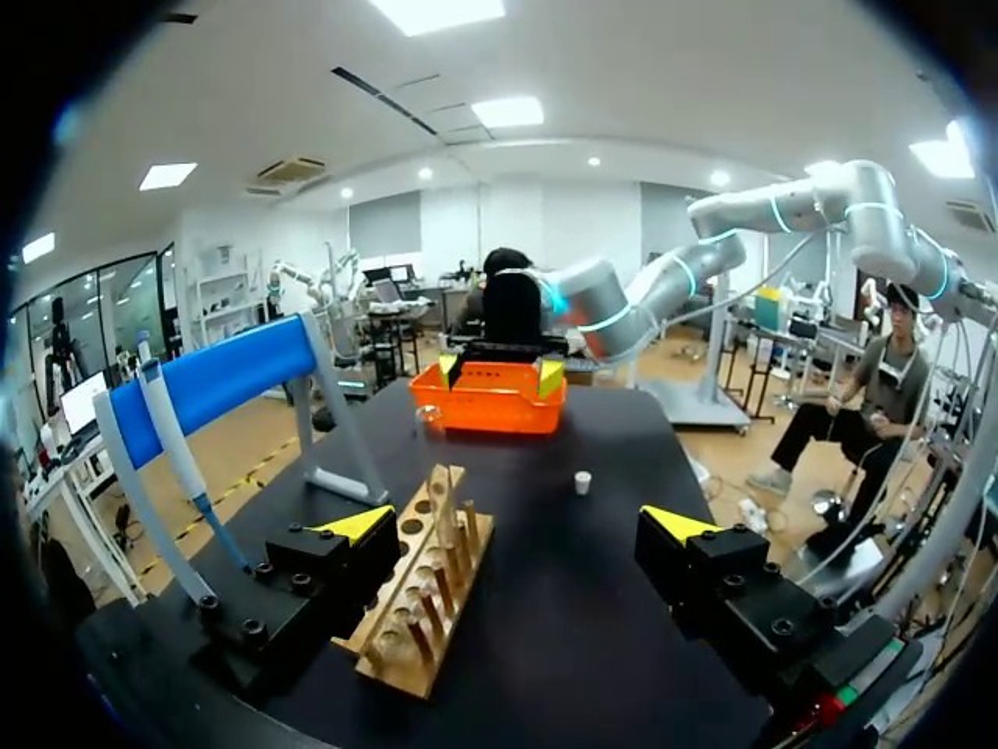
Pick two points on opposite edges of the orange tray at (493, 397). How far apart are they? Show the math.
True size: about 30.2 cm
Edge pixels: (411, 392), (562, 400)
Size in the image = sqrt((562 - 411)^2 + (400 - 392)^2) = 151 px
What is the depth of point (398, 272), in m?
5.31
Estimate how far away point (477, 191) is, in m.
4.74
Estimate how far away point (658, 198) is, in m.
4.35
